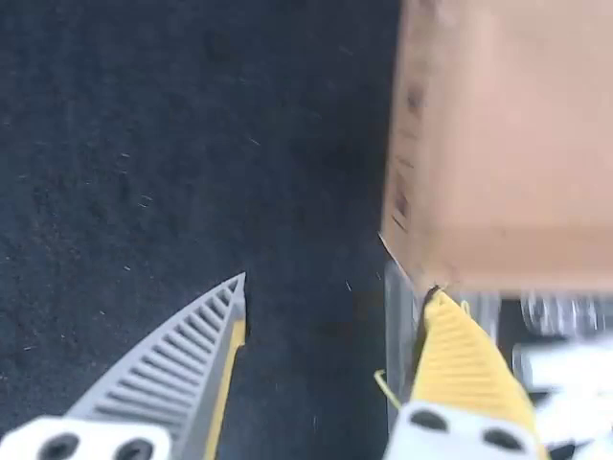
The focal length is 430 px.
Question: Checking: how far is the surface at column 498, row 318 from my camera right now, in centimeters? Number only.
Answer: 19

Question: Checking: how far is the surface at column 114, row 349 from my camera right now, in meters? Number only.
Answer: 0.20

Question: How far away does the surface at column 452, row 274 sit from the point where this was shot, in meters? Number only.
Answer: 0.13

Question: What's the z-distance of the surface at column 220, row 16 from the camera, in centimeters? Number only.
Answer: 17

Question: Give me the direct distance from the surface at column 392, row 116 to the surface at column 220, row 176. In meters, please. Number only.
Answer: 0.07

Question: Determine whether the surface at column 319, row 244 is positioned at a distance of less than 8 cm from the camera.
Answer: no

